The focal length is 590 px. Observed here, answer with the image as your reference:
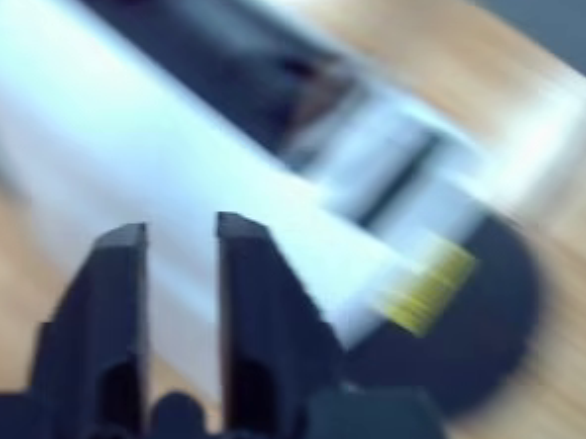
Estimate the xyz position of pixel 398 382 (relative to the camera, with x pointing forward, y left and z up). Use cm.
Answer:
(22.9, -3.9, -6.2)

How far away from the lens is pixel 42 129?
0.228 metres

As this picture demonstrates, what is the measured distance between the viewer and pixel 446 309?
24.8cm

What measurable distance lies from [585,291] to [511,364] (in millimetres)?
266

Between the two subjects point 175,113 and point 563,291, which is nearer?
point 175,113

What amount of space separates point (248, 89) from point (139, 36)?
1.69 inches

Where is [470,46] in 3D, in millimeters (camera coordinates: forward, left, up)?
(554, -148, 147)

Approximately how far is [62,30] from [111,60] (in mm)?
22

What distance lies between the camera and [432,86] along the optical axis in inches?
20.70

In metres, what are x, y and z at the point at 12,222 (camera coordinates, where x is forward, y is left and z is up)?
(0.378, 0.191, -0.001)

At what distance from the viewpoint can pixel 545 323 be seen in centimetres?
25.7

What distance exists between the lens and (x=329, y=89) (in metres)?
0.208

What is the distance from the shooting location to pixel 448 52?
0.545 metres

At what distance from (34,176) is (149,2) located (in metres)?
0.118

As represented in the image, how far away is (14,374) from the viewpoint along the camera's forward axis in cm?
34.0

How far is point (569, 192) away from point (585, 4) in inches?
60.67

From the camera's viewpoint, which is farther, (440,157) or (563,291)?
(563,291)

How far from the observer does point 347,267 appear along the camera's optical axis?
197mm

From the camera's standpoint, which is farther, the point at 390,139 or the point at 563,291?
the point at 563,291

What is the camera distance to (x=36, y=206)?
30.9cm

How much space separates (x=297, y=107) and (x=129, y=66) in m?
0.060
